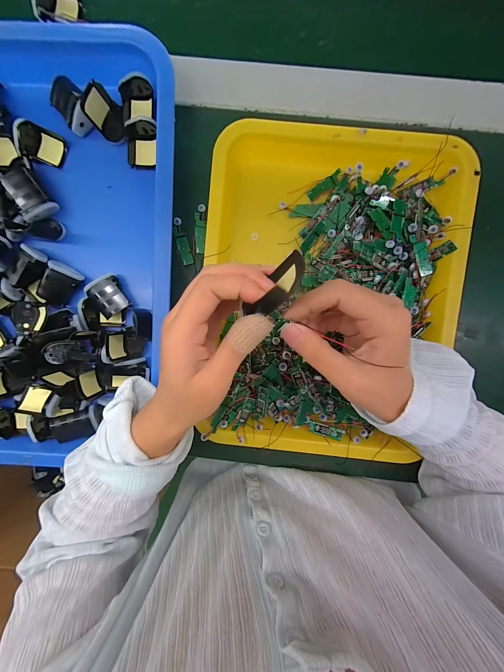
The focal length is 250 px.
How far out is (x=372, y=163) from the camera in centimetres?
26.5

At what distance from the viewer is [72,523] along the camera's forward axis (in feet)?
0.702

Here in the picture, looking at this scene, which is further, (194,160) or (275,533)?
(194,160)

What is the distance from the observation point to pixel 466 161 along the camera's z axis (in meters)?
0.249

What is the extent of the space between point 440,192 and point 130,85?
343mm

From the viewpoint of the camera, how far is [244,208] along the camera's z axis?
27.8cm

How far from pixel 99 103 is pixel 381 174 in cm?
29.7

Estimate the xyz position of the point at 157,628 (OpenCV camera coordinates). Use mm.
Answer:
(-65, 200, 174)

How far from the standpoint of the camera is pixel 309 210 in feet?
0.908

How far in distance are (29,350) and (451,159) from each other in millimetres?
464

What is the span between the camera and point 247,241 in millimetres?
284

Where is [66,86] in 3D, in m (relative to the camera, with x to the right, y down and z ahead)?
(-0.196, -0.263, 0.268)

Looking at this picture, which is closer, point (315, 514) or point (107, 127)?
point (315, 514)

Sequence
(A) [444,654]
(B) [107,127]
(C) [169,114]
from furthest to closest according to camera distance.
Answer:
(B) [107,127] → (C) [169,114] → (A) [444,654]

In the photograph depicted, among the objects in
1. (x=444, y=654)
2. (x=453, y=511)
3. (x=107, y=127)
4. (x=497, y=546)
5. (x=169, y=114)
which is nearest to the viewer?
(x=444, y=654)

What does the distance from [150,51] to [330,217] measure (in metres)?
0.231

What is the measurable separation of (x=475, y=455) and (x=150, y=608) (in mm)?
272

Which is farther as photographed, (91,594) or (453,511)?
(453,511)

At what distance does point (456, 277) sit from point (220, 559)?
1.109 ft

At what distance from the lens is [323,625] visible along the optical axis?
16.1 centimetres

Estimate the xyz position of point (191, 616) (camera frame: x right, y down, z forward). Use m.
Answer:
(-0.041, 0.192, 0.174)

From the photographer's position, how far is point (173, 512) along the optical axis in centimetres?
28.1

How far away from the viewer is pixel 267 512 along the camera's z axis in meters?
0.236
